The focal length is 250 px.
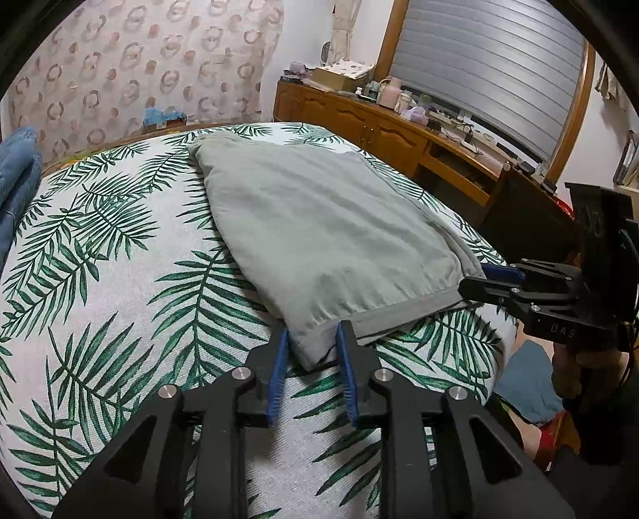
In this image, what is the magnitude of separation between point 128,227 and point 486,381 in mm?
286

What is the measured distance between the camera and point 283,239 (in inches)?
6.13

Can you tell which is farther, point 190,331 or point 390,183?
point 390,183

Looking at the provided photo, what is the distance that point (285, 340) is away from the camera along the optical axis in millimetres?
103

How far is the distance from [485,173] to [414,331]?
119.1 centimetres

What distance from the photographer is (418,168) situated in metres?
1.186

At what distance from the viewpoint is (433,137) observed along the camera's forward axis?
102.6 centimetres

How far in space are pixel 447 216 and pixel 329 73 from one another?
5.706ft

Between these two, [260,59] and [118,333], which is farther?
[260,59]

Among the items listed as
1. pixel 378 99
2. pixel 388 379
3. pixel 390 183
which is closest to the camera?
pixel 388 379

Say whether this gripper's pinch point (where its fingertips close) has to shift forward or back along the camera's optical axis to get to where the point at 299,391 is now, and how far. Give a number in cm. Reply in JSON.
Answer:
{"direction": "back", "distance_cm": 2.3}

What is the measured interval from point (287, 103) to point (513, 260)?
6.290ft

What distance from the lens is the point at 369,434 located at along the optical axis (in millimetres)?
96

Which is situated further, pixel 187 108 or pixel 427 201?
pixel 187 108

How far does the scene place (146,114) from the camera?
123.7cm

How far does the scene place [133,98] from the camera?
3.542ft

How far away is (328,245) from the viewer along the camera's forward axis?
0.525ft

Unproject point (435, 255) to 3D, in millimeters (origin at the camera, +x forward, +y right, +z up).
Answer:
(183, 99, 11)

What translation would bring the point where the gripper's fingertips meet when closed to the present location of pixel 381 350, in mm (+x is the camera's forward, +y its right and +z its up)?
(1, 39, -11)

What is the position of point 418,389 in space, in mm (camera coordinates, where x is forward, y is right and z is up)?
(73, 37, -41)

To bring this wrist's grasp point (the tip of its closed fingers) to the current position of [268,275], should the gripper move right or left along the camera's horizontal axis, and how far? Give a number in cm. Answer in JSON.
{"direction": "left", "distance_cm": 2.4}

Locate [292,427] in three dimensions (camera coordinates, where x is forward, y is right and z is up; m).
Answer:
(0.094, -0.009, -0.070)

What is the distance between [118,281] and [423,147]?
136.6 cm

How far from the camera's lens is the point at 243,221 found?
0.537 feet

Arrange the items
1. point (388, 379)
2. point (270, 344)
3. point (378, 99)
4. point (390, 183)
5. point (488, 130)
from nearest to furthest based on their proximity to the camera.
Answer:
point (388, 379), point (270, 344), point (390, 183), point (488, 130), point (378, 99)

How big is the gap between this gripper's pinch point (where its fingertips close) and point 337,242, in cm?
6.4

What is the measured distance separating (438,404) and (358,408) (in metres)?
0.028
